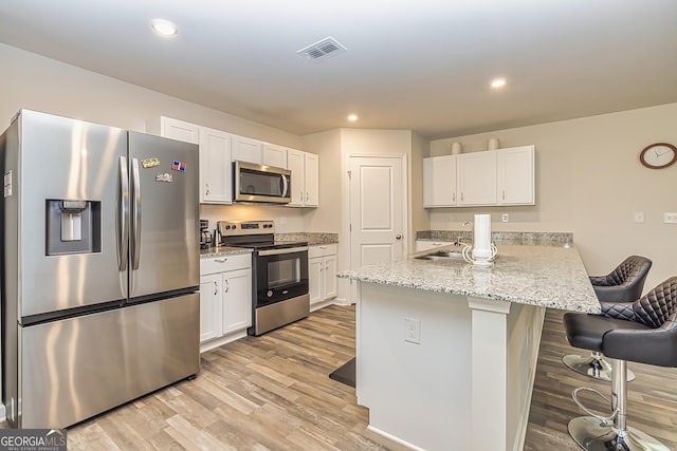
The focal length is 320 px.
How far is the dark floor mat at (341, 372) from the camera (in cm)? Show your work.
Edges: (353, 357), (353, 387)
True size ≈ 22.5 cm
Apparent size = 387 - 357 = 30 px
Distance = focal length · true size / apparent size = 320 · 22.5 / 30 = 240.0 cm
